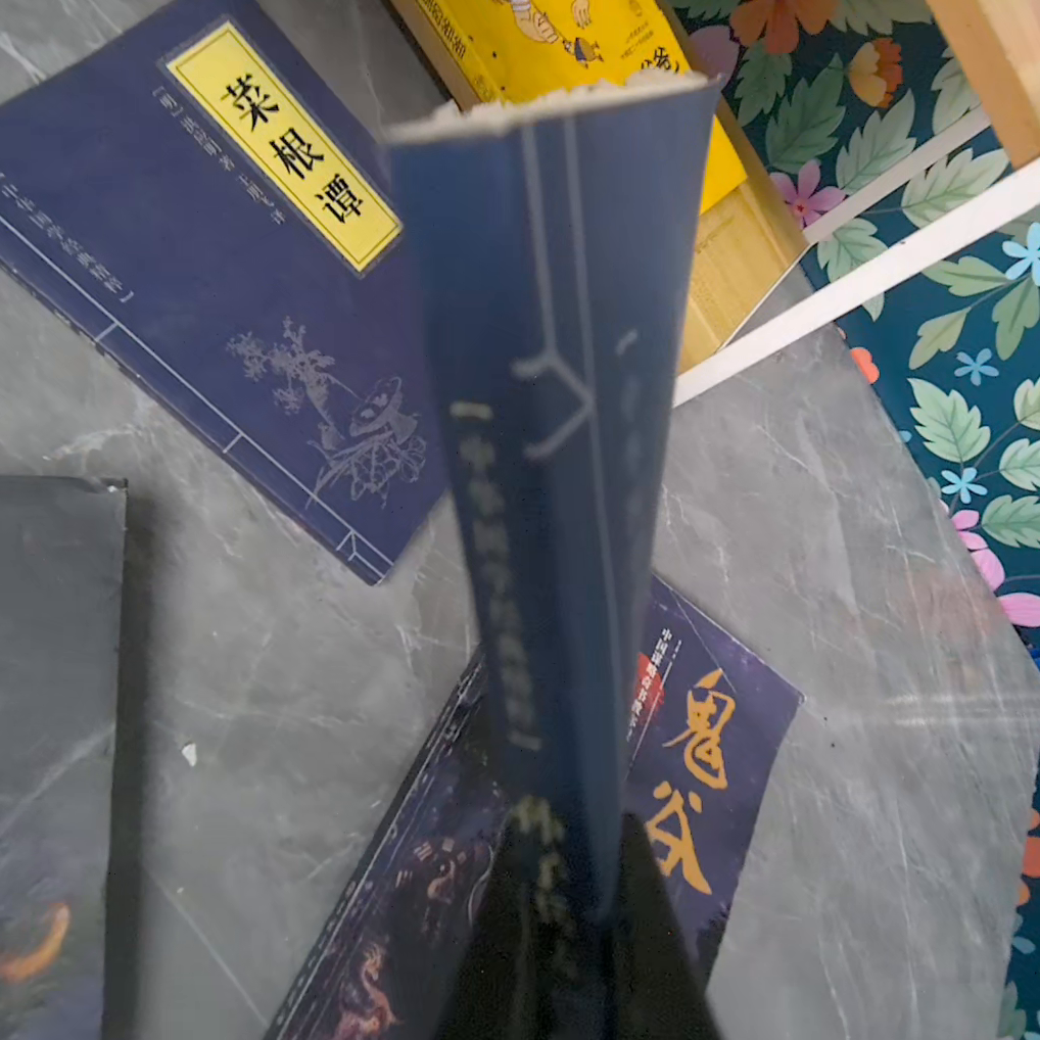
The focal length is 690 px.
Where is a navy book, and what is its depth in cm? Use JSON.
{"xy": [170, 186], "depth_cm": 24.2}
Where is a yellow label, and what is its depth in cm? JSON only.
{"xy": [238, 88], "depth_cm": 26.0}
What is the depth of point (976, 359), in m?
0.519
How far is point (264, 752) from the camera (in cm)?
22.4
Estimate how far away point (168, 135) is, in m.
0.245
